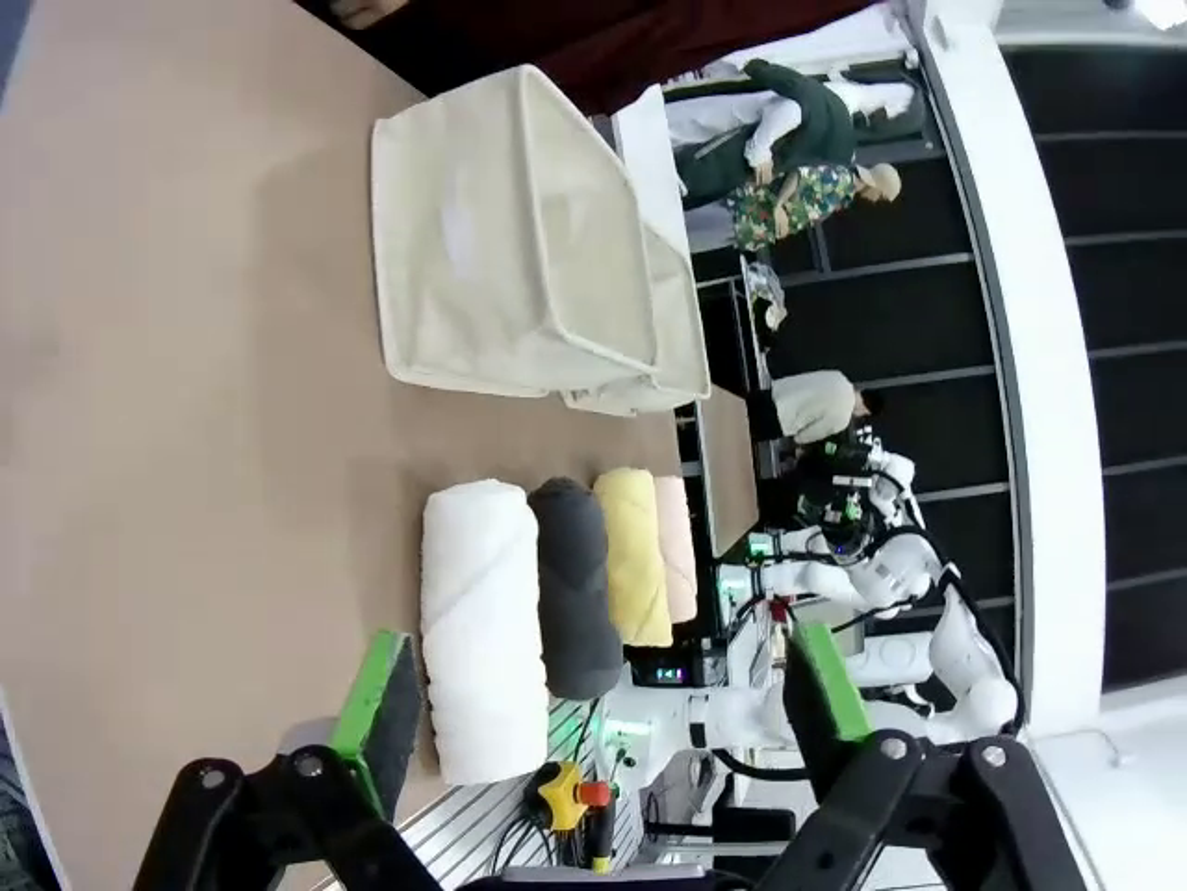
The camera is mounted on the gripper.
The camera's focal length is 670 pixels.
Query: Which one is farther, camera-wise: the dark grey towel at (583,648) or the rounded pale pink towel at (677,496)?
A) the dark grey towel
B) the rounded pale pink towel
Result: B)
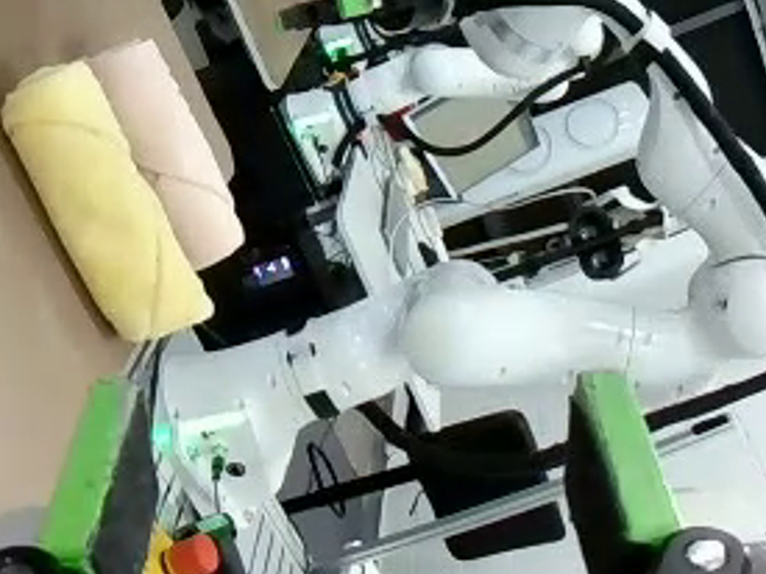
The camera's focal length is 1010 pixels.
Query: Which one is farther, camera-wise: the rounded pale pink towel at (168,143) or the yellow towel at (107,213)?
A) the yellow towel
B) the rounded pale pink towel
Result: B)
